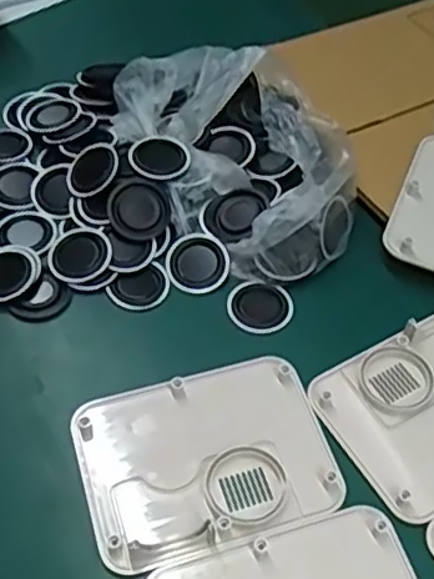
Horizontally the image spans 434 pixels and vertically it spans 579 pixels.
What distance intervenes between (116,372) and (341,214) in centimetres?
16.9

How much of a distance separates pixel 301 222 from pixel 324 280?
0.139ft

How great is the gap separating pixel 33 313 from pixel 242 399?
13.7 centimetres

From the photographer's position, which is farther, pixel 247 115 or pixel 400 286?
pixel 247 115

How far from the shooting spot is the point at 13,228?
0.468 metres

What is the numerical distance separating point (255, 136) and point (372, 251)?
0.118m

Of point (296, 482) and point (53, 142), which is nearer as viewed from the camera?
point (296, 482)

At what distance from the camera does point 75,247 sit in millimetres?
455

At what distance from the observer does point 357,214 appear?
1.552ft

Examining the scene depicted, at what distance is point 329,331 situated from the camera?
42.3cm

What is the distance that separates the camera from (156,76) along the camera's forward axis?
0.507 meters

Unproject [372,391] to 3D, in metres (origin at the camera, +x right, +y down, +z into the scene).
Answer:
(0.087, 0.057, 0.401)

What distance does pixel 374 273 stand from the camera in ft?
1.470

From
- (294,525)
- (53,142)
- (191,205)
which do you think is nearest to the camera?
(294,525)

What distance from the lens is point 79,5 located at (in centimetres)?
65.5

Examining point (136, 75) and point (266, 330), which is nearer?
point (266, 330)

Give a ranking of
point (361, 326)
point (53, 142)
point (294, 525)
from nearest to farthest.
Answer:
1. point (294, 525)
2. point (361, 326)
3. point (53, 142)

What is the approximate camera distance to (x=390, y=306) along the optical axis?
431mm

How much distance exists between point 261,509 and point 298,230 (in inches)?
6.57

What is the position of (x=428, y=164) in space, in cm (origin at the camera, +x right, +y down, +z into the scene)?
(14.5, -8.6, 50.2)

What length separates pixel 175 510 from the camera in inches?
13.96

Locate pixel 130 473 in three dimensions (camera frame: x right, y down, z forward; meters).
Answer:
(-0.045, 0.095, 0.368)

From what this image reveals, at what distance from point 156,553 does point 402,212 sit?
0.863ft
